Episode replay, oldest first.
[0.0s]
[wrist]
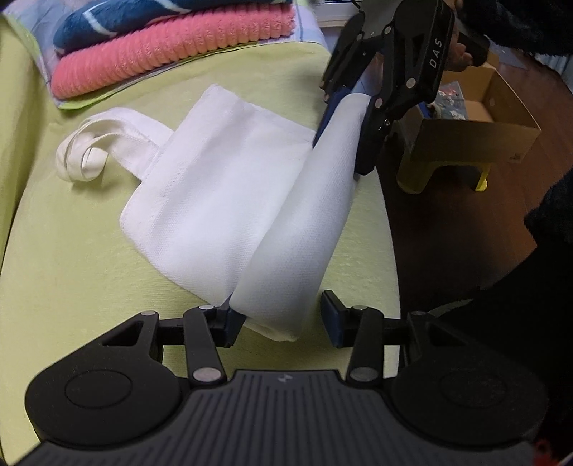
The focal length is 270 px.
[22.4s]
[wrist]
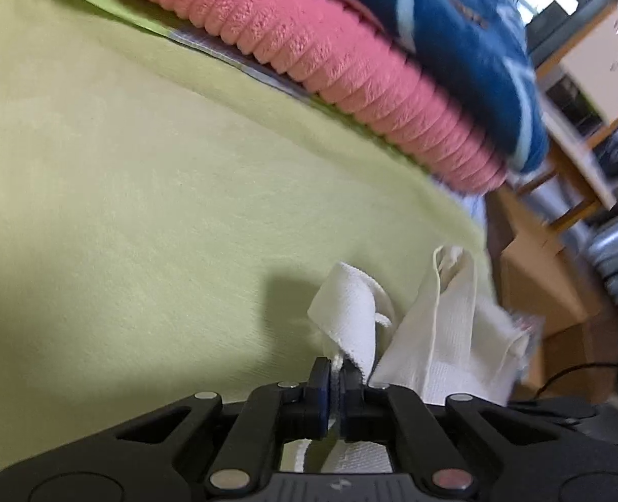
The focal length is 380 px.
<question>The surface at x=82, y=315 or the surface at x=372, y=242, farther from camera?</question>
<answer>The surface at x=372, y=242.</answer>
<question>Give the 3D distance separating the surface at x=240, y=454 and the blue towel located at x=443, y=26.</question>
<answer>32.5 cm.</answer>
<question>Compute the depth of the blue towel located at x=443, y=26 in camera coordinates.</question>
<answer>26.2 cm.</answer>
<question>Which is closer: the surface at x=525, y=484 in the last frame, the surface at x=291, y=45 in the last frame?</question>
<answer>The surface at x=525, y=484 in the last frame.</answer>
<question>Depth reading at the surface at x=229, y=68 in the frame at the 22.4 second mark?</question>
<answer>29.7 cm.</answer>
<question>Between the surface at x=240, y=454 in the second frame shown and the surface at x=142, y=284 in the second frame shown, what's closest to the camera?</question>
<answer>The surface at x=240, y=454 in the second frame shown.</answer>
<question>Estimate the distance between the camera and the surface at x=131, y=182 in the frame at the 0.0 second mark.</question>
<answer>24.0 cm.</answer>
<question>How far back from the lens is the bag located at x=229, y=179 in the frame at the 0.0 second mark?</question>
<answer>19.3 cm.</answer>
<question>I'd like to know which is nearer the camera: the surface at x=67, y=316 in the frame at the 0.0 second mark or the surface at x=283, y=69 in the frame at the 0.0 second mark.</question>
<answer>The surface at x=67, y=316 in the frame at the 0.0 second mark.</answer>
